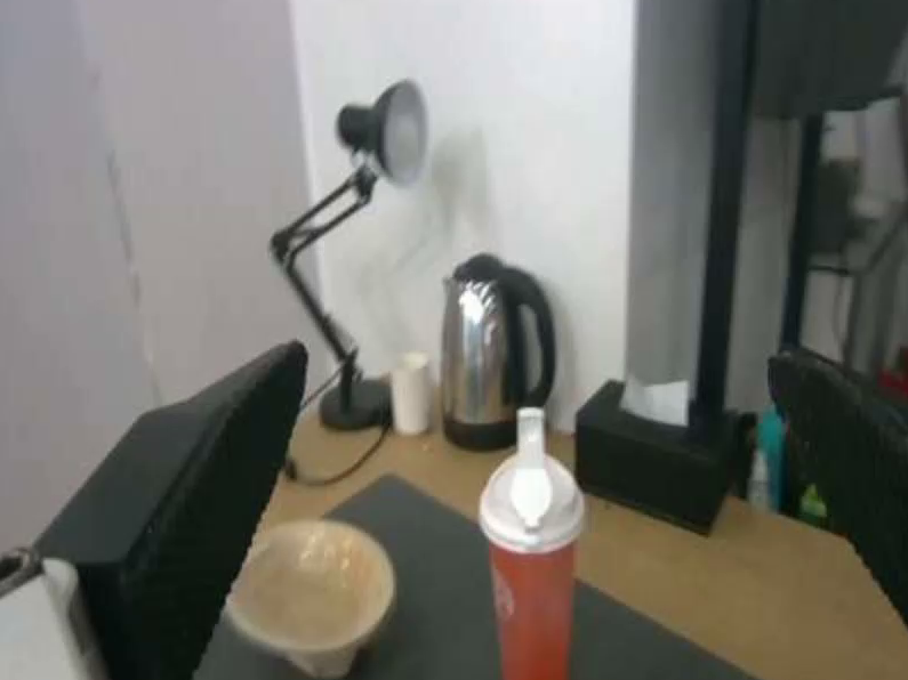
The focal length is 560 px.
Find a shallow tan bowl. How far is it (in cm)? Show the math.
Location: (312, 597)
Endpoints: (278, 653), (350, 526)
Size in pixels = √((350 − 278)² + (653 − 526)²) = 146 px
Real size ≈ 15.1 cm
Distance = focal length × real size / size in pixels = 560 × 15.1 / 146 = 57.9 cm
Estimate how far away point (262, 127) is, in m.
1.272
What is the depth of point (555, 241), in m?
0.915
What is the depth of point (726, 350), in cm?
90.0
